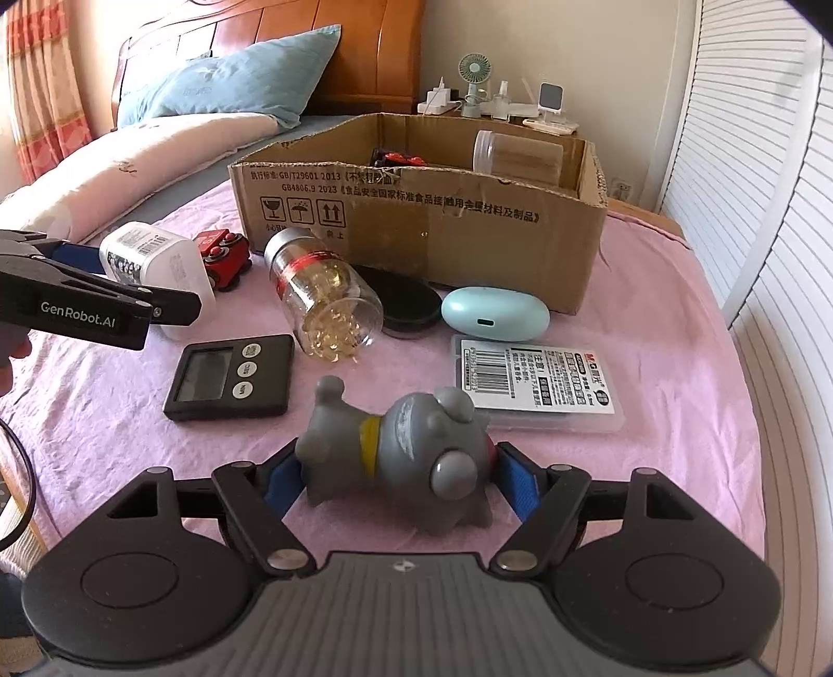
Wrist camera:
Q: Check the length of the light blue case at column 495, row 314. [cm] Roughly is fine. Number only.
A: 6
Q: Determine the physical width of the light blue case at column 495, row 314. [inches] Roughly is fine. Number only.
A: 1
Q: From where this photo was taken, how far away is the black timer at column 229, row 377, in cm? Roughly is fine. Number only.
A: 18
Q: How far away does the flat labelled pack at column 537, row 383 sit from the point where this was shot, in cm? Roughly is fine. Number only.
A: 18
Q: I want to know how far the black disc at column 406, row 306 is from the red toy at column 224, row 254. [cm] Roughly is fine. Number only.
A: 13
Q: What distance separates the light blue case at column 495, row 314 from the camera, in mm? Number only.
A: 184
